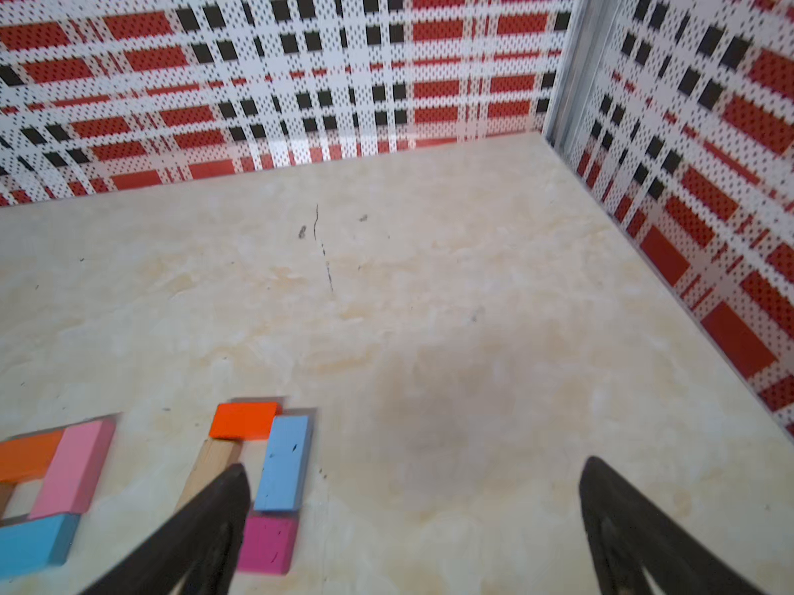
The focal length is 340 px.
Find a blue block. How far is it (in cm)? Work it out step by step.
Location: (289, 441)
Endpoints: (264, 460), (306, 466)
Size in pixels = sqrt((306 - 264)^2 + (466 - 460)^2) = 42 px
Real size ≈ 3.2 cm
Distance = focal length * real size / size in pixels = 340 * 3.2 / 42 = 25.9 cm
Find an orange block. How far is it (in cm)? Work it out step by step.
Location: (242, 420)
Endpoints: (212, 421), (272, 421)
Size in pixels = 272 - 212 = 60 px
Real size ≈ 4.9 cm
Distance = focal length * real size / size in pixels = 340 * 4.9 / 60 = 27.8 cm
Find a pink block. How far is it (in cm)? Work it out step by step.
Location: (73, 472)
Endpoints: (51, 461), (98, 479)
Size in pixels = sqrt((98 - 51)^2 + (479 - 461)^2) = 50 px
Real size ≈ 3.7 cm
Distance = focal length * real size / size in pixels = 340 * 3.7 / 50 = 25.2 cm
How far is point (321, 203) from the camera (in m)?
0.458
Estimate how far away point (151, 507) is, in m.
0.248
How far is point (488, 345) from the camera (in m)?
0.318
